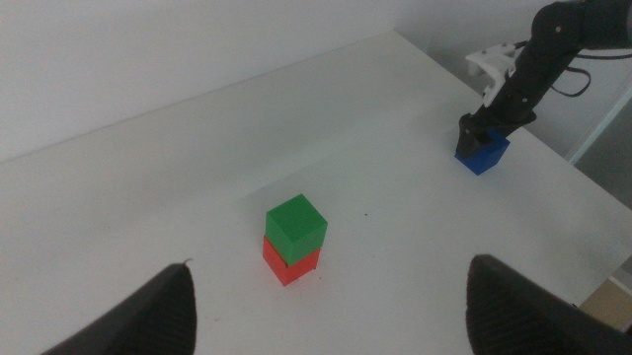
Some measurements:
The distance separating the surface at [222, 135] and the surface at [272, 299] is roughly 28.9 cm.
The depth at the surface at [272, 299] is 53.9 cm.
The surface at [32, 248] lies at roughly 55.2 cm from the camera.
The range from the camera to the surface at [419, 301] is 55.5 cm.
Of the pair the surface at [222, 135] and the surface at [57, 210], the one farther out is the surface at [222, 135].
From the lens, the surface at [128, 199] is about 61.1 cm away.
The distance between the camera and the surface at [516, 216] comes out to 65.6 cm.
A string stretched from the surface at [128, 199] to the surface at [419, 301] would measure 40.7 cm.
